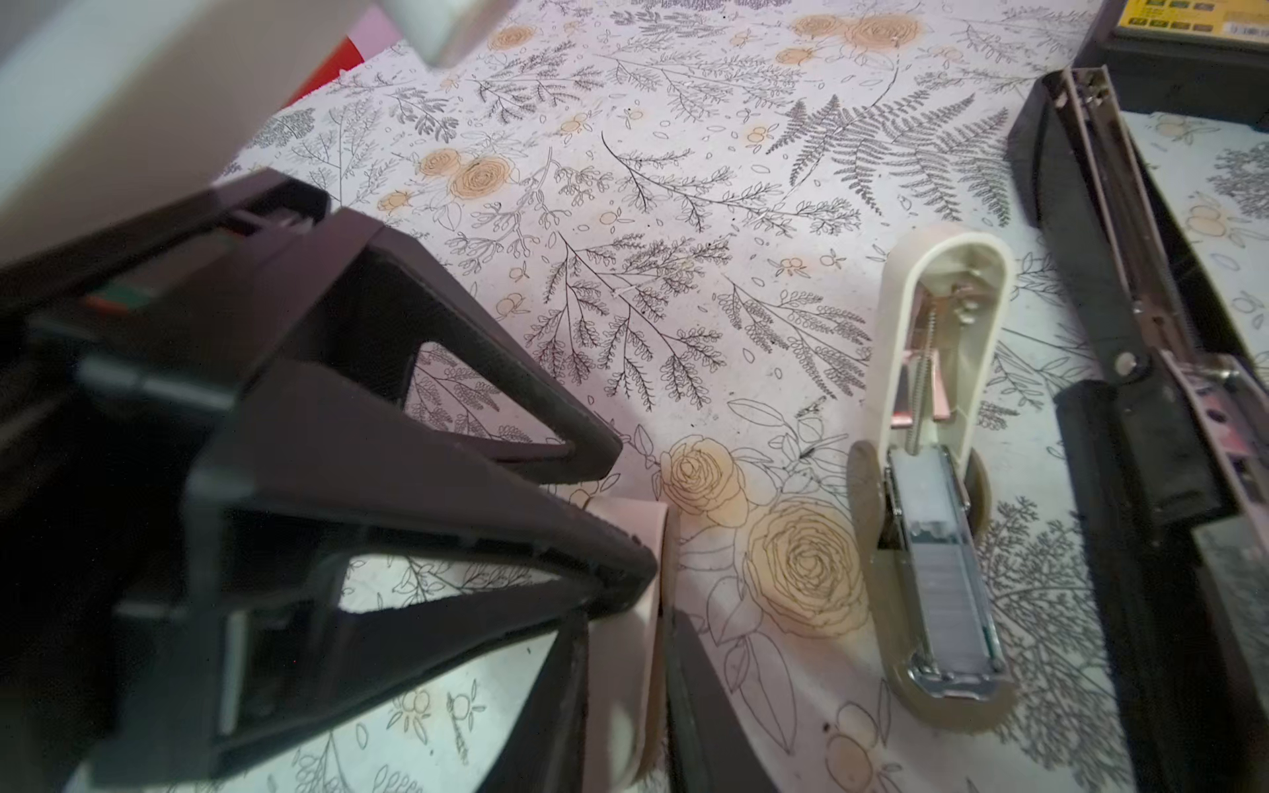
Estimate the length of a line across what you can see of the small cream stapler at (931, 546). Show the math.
Real size ~ 11.1 cm
Edge pixels: (931, 226), (931, 724)
Apparent size = 724 - 226 = 498 px
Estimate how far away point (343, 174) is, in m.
0.303
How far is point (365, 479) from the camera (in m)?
0.058
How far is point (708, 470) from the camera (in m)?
0.153
